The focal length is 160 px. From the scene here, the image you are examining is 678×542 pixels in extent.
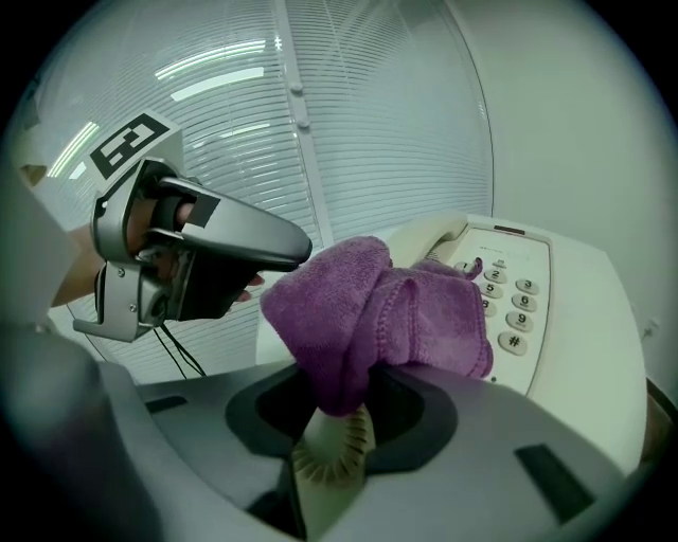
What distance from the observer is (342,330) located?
0.080 metres

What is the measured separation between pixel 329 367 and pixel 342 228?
43.9 centimetres

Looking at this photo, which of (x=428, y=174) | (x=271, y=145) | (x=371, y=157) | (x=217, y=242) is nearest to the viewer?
(x=217, y=242)

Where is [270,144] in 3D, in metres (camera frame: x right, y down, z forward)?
(-0.174, -0.318, 0.319)

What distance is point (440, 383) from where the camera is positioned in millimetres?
54

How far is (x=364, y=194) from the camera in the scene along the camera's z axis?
1.523 feet

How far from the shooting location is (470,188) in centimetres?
65.5

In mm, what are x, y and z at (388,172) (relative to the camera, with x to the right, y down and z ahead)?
(155, -327, 462)

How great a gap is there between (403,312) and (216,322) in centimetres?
50.2

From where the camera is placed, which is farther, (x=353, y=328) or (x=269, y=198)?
(x=269, y=198)

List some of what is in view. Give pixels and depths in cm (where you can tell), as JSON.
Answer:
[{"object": "coiled cord", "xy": [333, 455]}, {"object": "keypad", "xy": [517, 299]}, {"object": "purple cloth", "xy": [393, 312], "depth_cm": 8.1}]

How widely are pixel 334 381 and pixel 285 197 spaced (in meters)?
0.422

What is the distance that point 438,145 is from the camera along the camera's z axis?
0.492 metres

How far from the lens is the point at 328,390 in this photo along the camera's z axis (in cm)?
8.2

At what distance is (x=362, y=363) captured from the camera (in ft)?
0.262

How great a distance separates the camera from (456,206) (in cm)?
64.6

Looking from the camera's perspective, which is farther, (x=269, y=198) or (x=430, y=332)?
(x=269, y=198)

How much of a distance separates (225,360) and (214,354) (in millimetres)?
42
